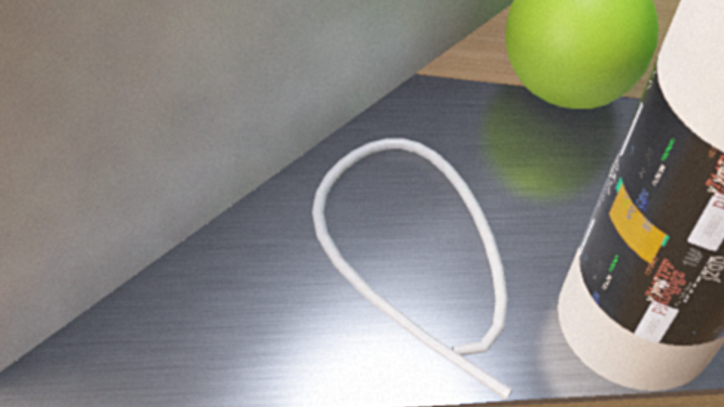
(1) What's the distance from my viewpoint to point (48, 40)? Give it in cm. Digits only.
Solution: 30.9
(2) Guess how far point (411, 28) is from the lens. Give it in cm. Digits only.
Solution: 48.5
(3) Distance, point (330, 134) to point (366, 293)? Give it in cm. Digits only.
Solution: 10.4
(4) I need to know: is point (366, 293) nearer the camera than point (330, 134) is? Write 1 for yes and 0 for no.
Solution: 1
